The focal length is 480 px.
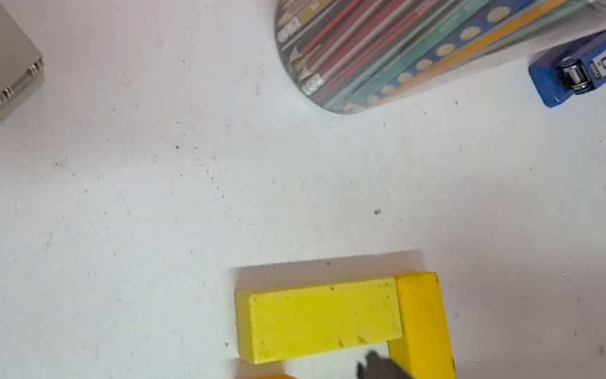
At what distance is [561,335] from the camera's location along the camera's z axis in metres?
0.374

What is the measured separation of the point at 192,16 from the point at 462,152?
7.68 inches

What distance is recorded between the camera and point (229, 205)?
240 millimetres

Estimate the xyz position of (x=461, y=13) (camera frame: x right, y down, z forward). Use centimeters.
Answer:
(5.7, -6.4, 19.9)

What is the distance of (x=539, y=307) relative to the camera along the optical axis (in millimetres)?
366

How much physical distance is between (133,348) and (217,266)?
0.172 ft

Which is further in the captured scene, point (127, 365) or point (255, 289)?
point (255, 289)

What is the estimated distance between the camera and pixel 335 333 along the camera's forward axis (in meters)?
0.252

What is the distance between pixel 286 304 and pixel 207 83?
10.7 centimetres

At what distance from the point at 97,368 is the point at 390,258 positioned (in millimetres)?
169

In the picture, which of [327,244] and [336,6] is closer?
[336,6]

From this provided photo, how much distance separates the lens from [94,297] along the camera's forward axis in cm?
19.6

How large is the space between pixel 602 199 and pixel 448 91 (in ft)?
0.503

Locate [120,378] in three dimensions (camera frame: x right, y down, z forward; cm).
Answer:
(-7.8, 7.5, 20.1)

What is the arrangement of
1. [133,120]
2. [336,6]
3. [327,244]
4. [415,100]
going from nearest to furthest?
[133,120] < [336,6] < [327,244] < [415,100]

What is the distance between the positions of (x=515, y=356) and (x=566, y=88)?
0.586 feet

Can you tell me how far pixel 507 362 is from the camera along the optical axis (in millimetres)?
341

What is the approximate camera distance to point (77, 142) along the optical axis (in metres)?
0.196

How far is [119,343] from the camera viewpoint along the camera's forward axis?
20.1 cm

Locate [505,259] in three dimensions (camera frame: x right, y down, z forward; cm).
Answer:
(11.7, 3.7, 35.3)

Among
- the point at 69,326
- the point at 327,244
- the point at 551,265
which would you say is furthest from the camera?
the point at 551,265

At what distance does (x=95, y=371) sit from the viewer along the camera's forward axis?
0.194 metres

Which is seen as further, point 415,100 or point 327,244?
point 415,100
